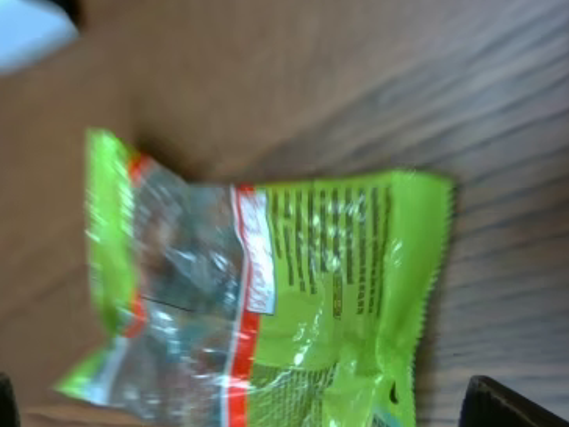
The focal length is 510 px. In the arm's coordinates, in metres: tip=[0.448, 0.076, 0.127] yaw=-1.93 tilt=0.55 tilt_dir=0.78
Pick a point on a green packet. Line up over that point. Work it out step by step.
Green packet: pixel (263, 282)
Where the gripper would land: (387, 254)
Error right in the picture ≈ -0.048 m
Error up in the picture ≈ -0.017 m
Picture right, in the arm's axes = (cos(yaw), sin(yaw)) = (cos(-1.93), sin(-1.93)) = (-0.352, -0.936)
Picture up, in the arm's axes = (-sin(yaw), cos(yaw)) = (0.936, -0.352)
Move = error right × picture right + error up × picture up = -0.048 × (-0.352, -0.936) + (-0.017) × (0.936, -0.352) = (0.001, 0.051) m
Goal = tip + move = (0.448, 0.076) + (0.001, 0.051) = (0.449, 0.127) m
Length of the move = √(0.001² + 0.051²) = 0.051 m
Lined up to begin with (within 0.02 m)? 0.051 ≥ 0.02, so no
